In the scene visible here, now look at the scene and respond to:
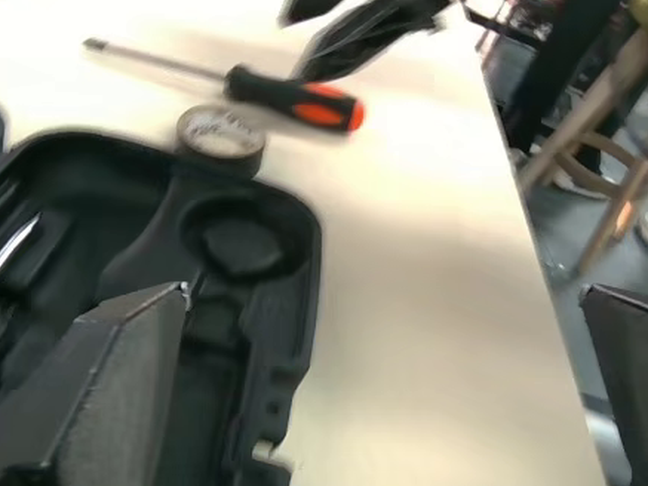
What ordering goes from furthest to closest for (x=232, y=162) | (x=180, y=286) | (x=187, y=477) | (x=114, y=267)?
(x=232, y=162), (x=114, y=267), (x=187, y=477), (x=180, y=286)

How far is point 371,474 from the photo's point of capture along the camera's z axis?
0.200 meters

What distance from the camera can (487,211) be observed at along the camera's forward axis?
0.347 metres

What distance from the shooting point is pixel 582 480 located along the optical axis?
0.730ft

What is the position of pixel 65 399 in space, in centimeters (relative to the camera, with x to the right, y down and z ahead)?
(-2.8, 1.7, 6.4)

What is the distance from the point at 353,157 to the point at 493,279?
0.353ft

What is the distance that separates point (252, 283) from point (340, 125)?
153mm

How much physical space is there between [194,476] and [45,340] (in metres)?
0.073

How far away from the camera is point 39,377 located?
0.223 feet

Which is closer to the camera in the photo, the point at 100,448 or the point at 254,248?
the point at 100,448

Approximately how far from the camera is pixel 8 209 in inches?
9.18

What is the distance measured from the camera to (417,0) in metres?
0.313

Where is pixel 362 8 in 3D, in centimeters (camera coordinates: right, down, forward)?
(2.2, -13.4, 33.9)

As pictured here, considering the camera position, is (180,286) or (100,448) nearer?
(100,448)

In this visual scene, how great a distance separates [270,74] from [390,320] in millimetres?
200

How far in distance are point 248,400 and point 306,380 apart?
0.032m

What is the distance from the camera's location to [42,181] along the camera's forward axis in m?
0.250

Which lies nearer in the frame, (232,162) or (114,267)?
(114,267)

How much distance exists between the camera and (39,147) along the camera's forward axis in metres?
0.246

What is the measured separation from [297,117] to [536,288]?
171 millimetres

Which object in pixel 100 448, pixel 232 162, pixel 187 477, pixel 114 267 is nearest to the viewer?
pixel 100 448

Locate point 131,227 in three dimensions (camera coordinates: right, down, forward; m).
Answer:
(-0.083, -0.007, 0.256)

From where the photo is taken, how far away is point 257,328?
22.1 centimetres
